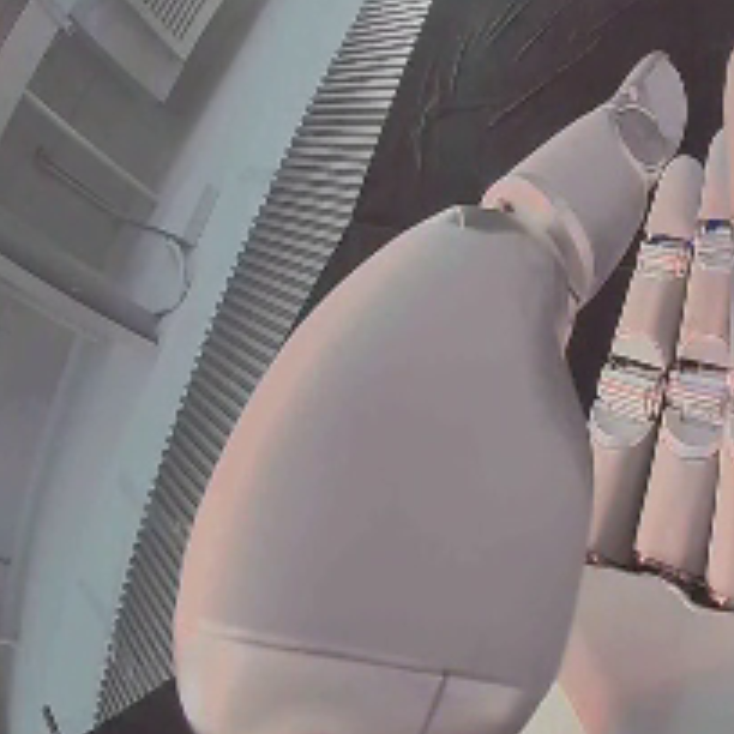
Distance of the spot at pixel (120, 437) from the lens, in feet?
6.2 feet
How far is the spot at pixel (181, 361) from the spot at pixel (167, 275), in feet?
1.1 feet
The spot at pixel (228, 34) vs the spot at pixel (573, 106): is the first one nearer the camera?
no
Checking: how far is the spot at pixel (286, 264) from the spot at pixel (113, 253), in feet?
3.4 feet
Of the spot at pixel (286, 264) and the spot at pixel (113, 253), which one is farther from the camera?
the spot at pixel (113, 253)
